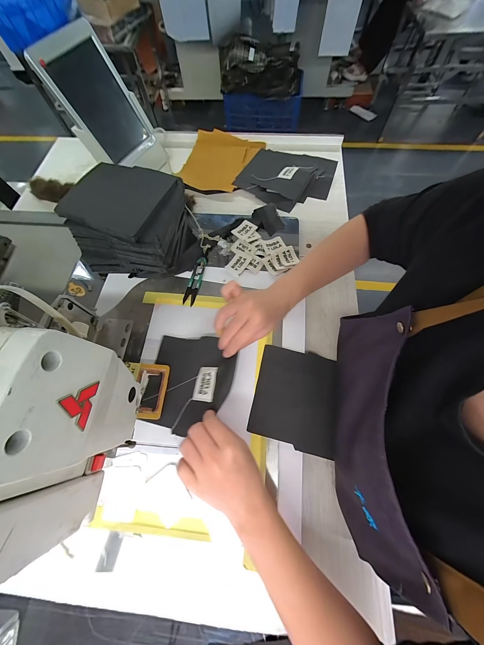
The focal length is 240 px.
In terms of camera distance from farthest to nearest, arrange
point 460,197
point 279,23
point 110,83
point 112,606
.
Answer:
point 279,23, point 110,83, point 112,606, point 460,197

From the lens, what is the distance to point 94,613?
0.952 feet

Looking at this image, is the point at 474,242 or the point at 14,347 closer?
the point at 14,347

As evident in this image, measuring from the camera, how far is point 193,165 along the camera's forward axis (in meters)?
0.620

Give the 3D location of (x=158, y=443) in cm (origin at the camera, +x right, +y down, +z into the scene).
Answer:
(-12.5, 18.2, 35.5)

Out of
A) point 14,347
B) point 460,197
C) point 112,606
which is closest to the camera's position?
point 14,347

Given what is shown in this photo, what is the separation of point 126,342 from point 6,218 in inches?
18.93

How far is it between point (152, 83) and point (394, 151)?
2060mm

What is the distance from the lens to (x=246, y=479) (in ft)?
0.850

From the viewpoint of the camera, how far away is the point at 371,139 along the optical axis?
213.3 centimetres

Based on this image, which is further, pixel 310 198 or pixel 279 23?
pixel 279 23

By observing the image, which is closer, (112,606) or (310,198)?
(112,606)

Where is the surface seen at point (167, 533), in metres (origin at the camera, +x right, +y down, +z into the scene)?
(-0.098, 0.279, 0.313)

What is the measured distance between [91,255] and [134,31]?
1787 mm

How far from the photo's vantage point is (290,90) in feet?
5.983

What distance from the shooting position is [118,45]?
1.436 metres

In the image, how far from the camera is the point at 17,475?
145 millimetres

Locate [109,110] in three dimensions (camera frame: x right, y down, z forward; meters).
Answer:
(-0.271, -0.432, 0.483)

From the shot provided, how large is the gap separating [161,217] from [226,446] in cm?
35.9

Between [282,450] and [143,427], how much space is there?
0.693 ft

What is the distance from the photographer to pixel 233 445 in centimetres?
26.3

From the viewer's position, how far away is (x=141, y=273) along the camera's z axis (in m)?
0.459

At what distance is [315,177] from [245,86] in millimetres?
1636
